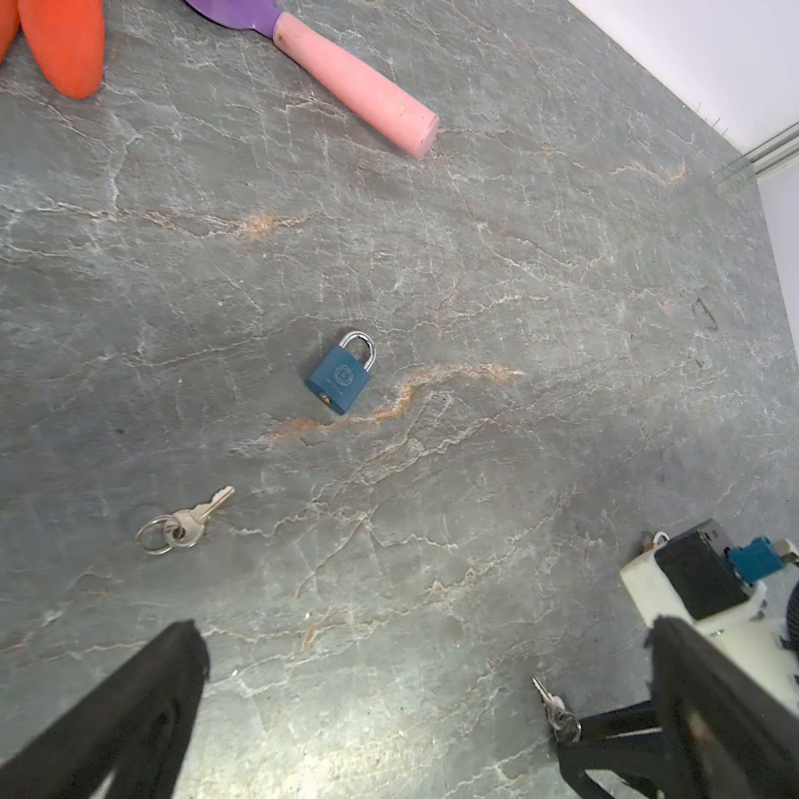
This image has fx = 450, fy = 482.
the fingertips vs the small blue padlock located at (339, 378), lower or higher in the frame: lower
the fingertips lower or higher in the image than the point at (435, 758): higher
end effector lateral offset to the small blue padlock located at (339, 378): left 0.036 m
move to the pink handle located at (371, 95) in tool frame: left 0.023 m, up 0.115 m, forward 0.238 m
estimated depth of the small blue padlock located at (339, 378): 0.225 m
